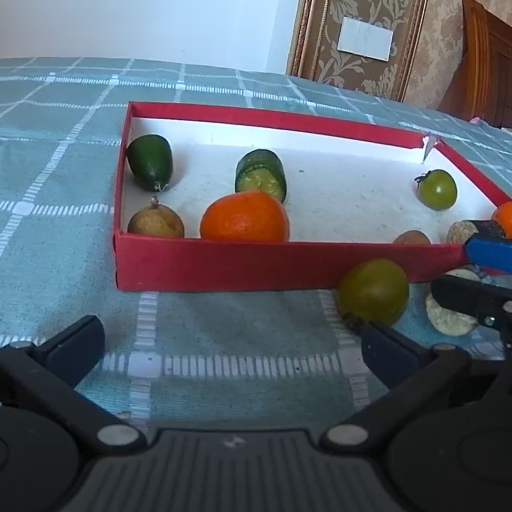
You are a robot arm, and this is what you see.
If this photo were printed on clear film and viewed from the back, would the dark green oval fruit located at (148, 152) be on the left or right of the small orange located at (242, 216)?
right
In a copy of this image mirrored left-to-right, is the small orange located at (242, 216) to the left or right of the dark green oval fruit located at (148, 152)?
left
